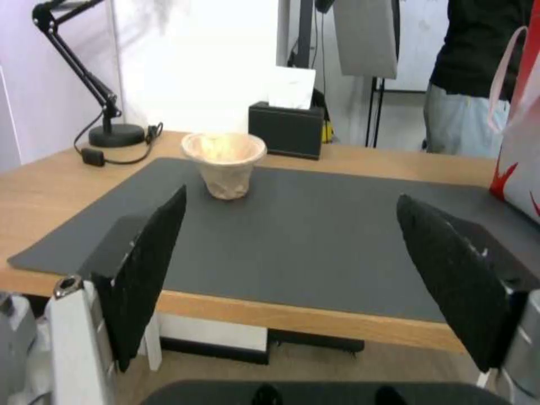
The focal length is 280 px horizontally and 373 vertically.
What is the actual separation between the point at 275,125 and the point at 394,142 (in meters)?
2.711

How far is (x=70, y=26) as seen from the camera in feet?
2.797

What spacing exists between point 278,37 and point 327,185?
489mm

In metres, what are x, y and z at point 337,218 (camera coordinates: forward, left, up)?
(0.465, -0.115, -0.020)

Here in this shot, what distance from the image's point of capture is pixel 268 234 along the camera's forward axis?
0.415 m

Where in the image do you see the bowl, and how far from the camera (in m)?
(224,163), 0.425 m

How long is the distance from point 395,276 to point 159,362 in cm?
115.3

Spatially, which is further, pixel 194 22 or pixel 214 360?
pixel 214 360

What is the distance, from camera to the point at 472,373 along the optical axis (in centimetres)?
124.2

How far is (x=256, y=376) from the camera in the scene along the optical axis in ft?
3.901

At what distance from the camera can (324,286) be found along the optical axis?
0.330m

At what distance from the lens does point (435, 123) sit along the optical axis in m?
1.318

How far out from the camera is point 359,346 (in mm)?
1315

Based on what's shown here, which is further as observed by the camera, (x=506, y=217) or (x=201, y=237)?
(x=506, y=217)

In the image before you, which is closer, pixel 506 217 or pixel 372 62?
pixel 506 217

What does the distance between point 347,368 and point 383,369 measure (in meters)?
0.166

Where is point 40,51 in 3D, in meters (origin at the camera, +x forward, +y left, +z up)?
(0.895, 0.751, 0.371)

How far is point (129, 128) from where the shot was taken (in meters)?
0.791
